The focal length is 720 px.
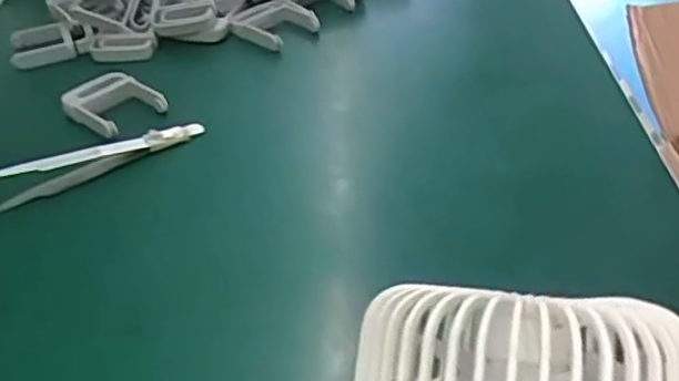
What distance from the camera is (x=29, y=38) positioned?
46.3 cm

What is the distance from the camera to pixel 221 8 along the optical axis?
1.498 ft

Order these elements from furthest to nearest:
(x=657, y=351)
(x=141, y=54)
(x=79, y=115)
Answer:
(x=141, y=54) > (x=79, y=115) > (x=657, y=351)

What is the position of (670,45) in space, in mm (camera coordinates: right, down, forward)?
(513, -224, 1122)

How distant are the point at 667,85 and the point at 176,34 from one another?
0.931 metres

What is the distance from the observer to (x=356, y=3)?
18.57 inches

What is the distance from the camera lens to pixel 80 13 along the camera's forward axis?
443 millimetres

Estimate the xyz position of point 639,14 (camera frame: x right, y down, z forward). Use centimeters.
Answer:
(45.5, -26.7, 109.8)

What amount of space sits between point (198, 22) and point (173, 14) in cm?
1.6

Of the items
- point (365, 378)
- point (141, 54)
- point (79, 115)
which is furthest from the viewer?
point (141, 54)

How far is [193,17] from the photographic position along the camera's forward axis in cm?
43.9

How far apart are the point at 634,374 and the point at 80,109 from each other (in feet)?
1.037

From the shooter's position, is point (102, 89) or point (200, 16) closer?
point (102, 89)

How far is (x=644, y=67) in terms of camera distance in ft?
3.680

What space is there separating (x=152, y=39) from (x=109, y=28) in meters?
0.029

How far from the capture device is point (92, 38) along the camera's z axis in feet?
1.459

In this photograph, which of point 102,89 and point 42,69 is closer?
point 102,89

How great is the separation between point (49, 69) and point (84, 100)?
0.258ft

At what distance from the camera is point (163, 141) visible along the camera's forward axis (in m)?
0.357

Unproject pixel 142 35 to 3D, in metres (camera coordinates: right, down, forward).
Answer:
(-0.121, -0.095, 0.444)

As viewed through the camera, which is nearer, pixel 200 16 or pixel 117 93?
pixel 117 93

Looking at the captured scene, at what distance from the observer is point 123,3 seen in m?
0.471

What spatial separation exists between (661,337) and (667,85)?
110.2 centimetres
